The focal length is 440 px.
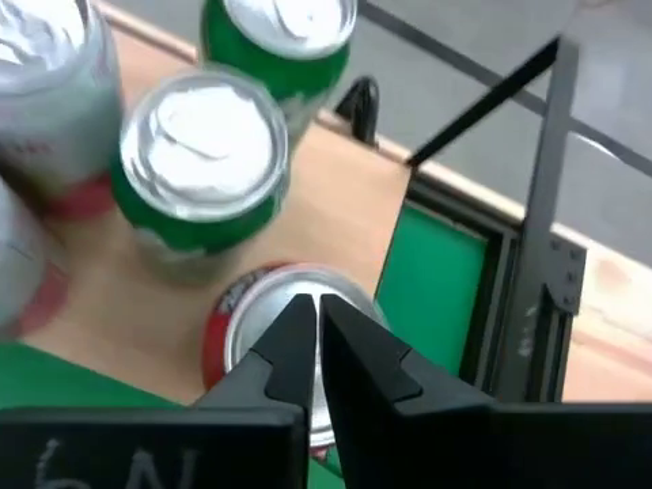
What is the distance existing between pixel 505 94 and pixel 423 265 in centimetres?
15.3

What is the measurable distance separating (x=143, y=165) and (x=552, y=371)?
33.7 cm

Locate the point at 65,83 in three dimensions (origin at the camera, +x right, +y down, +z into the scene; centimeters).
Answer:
(-8.3, -5.1, 13.1)

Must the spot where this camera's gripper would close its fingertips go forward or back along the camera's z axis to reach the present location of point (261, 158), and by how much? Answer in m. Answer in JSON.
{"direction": "forward", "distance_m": 0.033}

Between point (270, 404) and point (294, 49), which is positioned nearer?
point (270, 404)

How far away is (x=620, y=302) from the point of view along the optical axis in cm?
40.7

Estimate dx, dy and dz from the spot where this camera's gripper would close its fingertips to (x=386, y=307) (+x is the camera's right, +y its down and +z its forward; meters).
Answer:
(0.044, 0.029, 0.222)

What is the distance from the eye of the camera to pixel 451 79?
60.47 inches

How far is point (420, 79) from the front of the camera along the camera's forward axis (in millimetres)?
1493

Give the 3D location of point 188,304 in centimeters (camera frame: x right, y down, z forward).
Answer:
(-7.7, 3.4, 24.1)

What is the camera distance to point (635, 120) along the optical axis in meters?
1.797

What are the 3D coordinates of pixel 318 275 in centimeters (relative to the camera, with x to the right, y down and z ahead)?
(-0.3, 1.0, 14.1)

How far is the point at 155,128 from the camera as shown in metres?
0.134

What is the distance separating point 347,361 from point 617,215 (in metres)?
1.853

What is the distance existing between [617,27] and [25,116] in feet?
7.685

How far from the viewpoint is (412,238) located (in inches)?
13.90

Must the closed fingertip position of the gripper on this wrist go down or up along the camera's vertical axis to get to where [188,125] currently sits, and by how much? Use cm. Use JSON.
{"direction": "up", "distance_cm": 5.6}

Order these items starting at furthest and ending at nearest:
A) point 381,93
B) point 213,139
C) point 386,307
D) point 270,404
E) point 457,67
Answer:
point 457,67 → point 381,93 → point 386,307 → point 213,139 → point 270,404

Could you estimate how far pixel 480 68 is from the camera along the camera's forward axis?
1592mm

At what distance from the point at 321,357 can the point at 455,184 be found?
0.300 meters

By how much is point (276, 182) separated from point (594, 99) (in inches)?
77.93

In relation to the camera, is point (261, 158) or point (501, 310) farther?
point (501, 310)

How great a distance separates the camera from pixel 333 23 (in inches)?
6.59

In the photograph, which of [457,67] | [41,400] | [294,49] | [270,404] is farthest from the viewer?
[457,67]

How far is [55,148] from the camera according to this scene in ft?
0.486

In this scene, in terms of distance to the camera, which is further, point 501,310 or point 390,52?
point 390,52

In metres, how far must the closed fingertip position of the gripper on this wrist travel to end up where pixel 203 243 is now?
0.058
